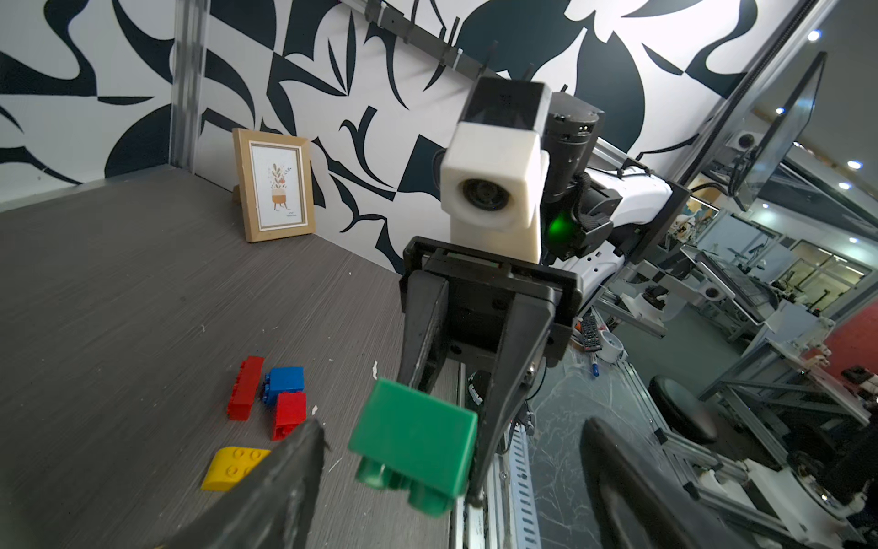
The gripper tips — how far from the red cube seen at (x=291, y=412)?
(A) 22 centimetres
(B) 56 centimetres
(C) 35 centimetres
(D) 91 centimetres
C
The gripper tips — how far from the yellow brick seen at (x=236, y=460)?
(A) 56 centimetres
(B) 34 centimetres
B
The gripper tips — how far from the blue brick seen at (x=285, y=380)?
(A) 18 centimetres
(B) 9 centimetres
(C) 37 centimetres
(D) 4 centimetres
C
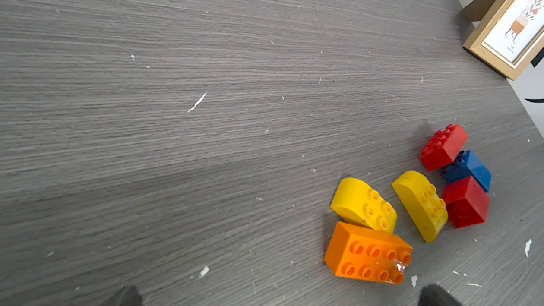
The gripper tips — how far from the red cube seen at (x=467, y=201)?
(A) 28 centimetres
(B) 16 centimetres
A
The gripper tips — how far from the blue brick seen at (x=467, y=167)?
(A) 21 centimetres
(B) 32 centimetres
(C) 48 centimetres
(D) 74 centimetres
B
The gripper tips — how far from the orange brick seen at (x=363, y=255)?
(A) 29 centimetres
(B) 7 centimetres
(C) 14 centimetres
C
